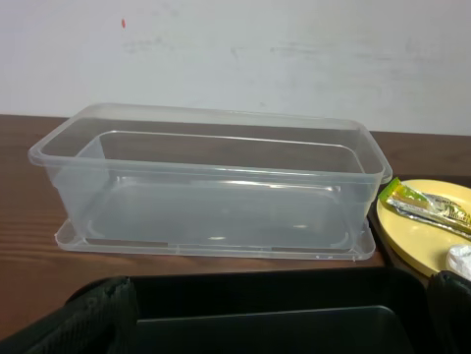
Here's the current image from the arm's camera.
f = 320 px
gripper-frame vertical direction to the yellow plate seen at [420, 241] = down
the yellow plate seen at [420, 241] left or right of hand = right
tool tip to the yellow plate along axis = 22.1 cm
